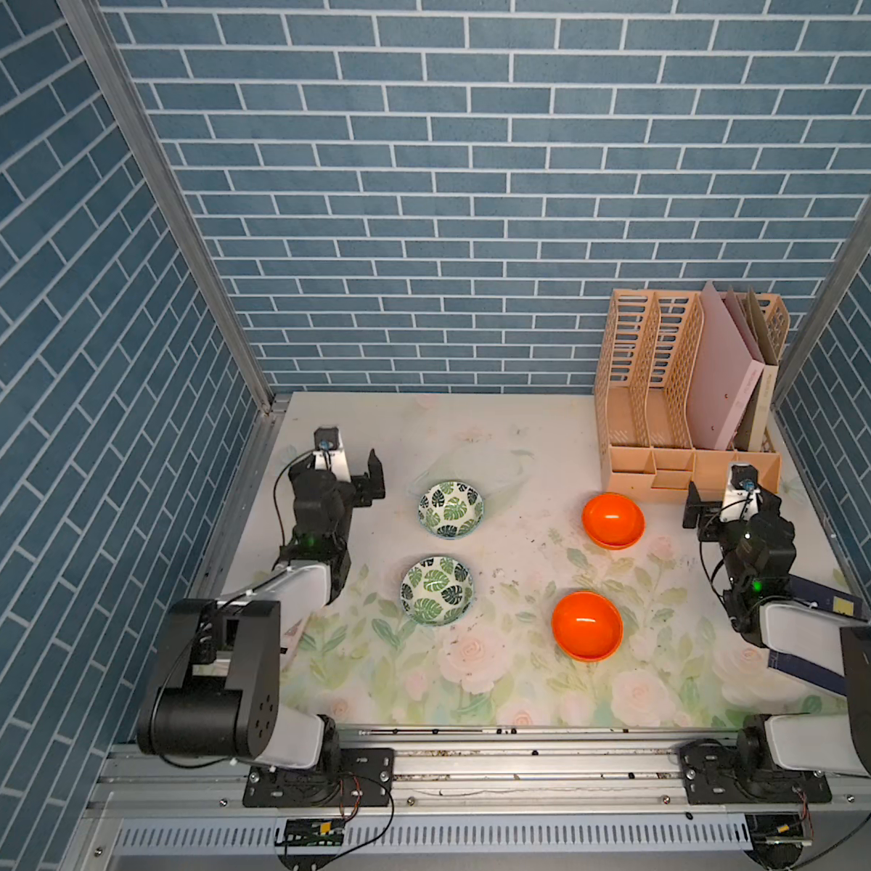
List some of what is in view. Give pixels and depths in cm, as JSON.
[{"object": "pink folder", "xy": [730, 366], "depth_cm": 87.5}, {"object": "peach desk file organizer", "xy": [777, 315], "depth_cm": 104.5}, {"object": "brown folder", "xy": [755, 418], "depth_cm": 95.7}]
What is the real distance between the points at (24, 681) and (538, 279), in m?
0.967
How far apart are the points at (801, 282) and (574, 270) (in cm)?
45.1
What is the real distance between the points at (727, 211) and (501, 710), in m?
0.910
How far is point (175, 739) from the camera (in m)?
0.432
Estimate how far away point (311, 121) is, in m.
0.824
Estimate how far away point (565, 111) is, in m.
0.810
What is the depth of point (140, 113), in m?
0.803
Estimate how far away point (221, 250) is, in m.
0.986
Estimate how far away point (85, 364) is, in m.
0.725
